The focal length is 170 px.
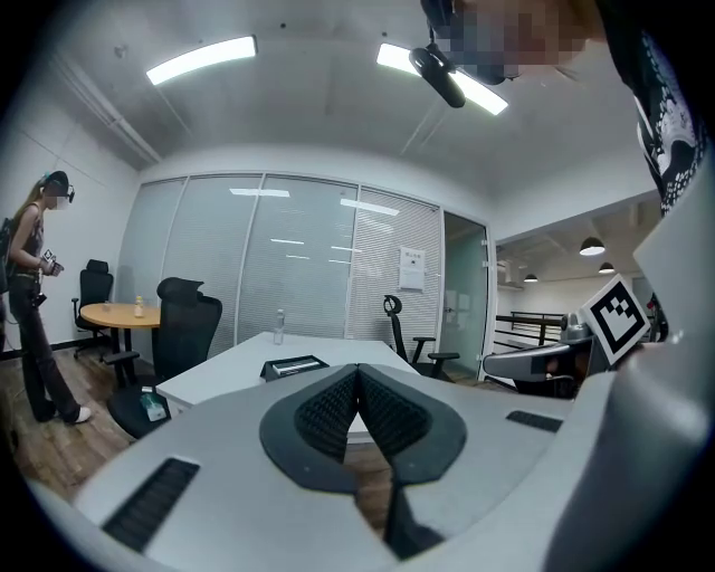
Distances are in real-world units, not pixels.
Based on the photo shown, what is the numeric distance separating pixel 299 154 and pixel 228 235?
1.262 meters

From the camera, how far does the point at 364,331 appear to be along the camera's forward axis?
5.501ft

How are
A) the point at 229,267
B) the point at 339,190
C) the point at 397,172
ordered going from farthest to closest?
the point at 397,172 > the point at 339,190 > the point at 229,267

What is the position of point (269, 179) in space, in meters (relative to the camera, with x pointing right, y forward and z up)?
(-0.977, 1.601, 1.193)

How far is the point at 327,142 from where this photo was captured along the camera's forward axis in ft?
5.787

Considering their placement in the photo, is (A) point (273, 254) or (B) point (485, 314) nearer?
(A) point (273, 254)

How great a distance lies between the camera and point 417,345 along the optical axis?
5.461ft

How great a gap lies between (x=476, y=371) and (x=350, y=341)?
7.007ft

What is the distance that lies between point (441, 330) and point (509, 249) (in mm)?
1986

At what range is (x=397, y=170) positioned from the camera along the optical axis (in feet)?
6.296

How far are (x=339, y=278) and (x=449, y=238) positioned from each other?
1.701 meters

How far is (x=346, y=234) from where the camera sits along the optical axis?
5.635 feet

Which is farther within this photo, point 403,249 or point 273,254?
point 403,249

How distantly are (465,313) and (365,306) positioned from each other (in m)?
1.605

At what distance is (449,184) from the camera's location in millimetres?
2071

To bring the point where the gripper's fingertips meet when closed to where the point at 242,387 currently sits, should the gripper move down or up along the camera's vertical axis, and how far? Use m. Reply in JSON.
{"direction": "down", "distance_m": 0.301}

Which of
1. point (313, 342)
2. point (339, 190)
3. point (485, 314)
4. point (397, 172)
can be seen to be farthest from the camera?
point (485, 314)

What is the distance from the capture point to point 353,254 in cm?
171.4

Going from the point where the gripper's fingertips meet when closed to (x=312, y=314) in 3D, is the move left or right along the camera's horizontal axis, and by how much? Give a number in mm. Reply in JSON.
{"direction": "left", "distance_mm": 436}

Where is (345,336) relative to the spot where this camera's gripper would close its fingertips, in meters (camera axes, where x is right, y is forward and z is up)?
(-0.115, 1.525, -0.464)

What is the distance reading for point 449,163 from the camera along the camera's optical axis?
82.55 inches

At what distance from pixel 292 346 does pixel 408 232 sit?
165.9 centimetres

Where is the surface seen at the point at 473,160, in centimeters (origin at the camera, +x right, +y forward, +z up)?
(203.0, 219.7, 217.7)

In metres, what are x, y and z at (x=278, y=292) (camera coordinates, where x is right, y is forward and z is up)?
(-0.751, 1.545, -0.070)

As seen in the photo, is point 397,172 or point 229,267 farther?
point 397,172

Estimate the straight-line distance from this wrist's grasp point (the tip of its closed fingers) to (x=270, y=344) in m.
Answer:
1.085

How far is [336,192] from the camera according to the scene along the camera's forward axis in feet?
5.701
